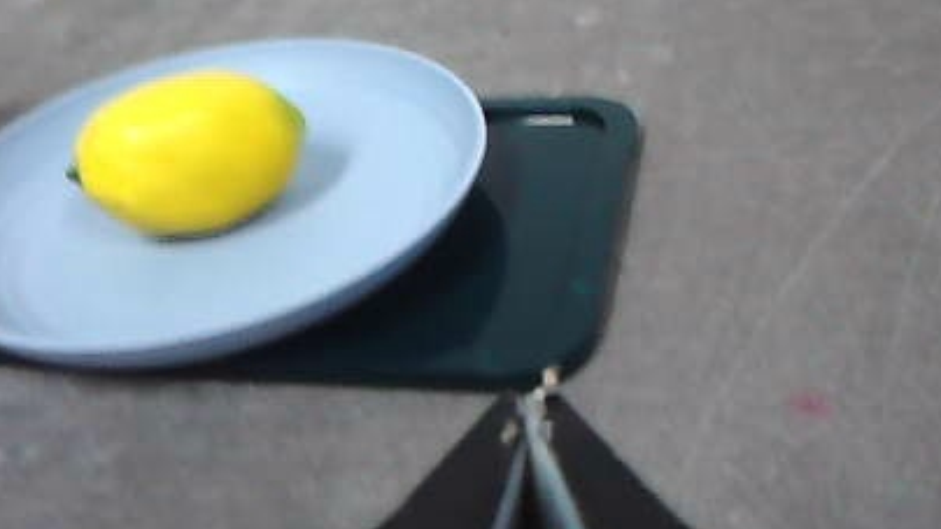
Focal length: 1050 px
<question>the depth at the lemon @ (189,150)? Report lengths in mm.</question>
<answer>350 millimetres</answer>
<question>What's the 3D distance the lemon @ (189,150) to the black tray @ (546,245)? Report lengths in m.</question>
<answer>0.123 metres</answer>
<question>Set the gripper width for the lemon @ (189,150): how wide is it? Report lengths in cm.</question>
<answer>7.2 centimetres</answer>
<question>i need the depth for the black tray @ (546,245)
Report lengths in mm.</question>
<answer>360 millimetres</answer>
